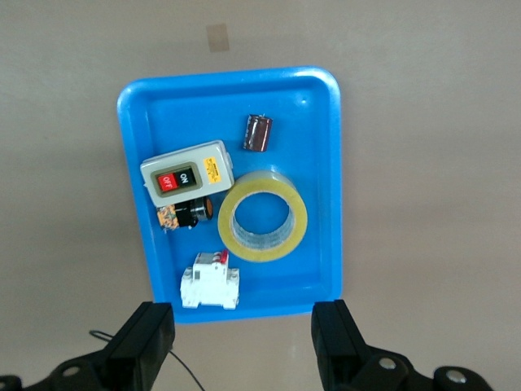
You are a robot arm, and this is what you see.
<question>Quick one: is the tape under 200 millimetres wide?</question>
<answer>yes</answer>
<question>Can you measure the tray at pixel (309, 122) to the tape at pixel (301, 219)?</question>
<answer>125 millimetres</answer>
